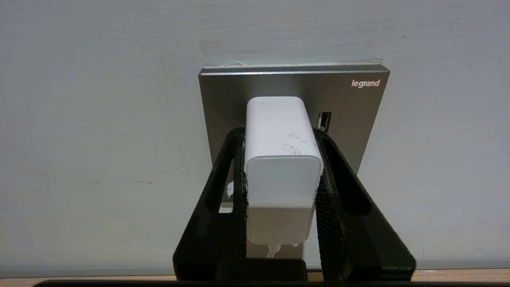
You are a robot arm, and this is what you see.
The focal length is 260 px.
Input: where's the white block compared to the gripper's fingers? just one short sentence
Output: the white block is between the gripper's two black fingers.
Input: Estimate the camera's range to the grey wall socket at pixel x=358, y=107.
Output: 13.7 cm
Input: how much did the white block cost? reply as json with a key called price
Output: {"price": "can't tell from the photo"}
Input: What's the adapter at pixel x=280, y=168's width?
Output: 2.9 cm
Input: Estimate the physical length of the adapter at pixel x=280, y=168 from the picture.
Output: 7.2 cm
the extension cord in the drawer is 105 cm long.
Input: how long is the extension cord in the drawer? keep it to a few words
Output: 105 cm long
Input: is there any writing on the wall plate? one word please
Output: yes
